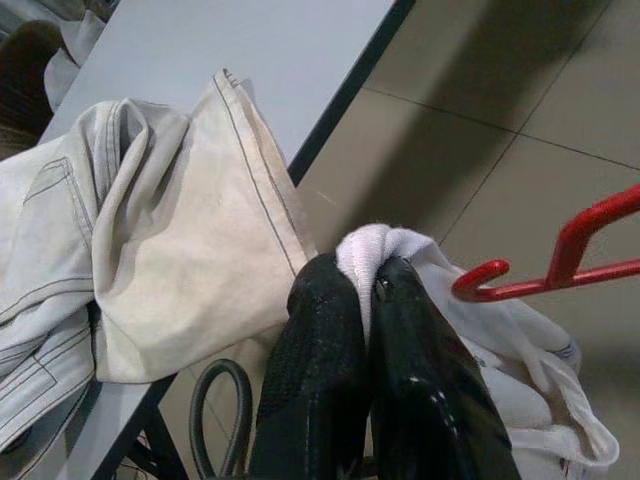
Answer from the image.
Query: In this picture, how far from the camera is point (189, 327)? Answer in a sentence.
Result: Point (189, 327) sits 26.6 cm from the camera.
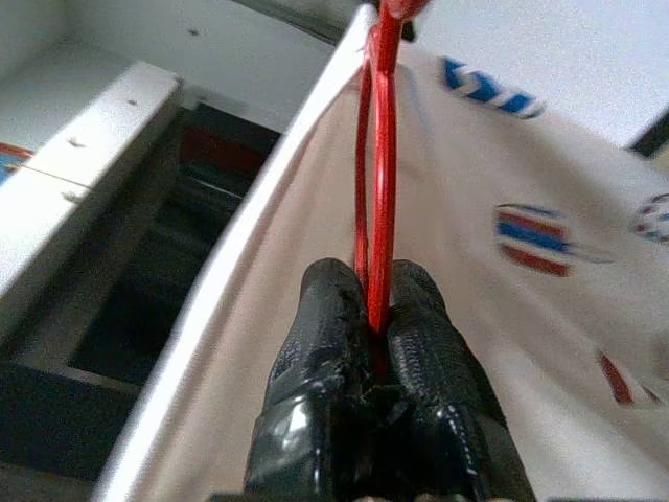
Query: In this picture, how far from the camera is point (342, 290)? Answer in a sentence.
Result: Point (342, 290) sits 7.2 cm from the camera.
